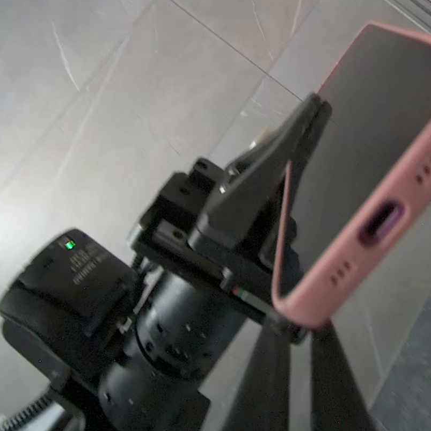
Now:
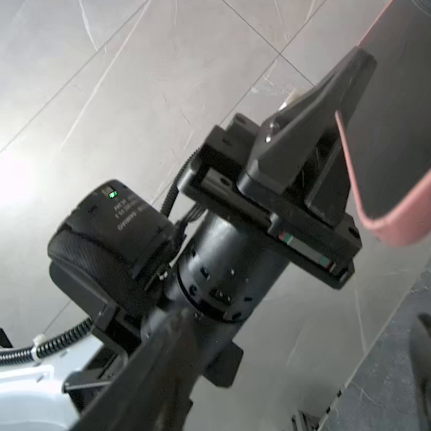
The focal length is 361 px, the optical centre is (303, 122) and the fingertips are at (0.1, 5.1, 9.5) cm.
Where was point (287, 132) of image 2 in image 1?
[240, 184]
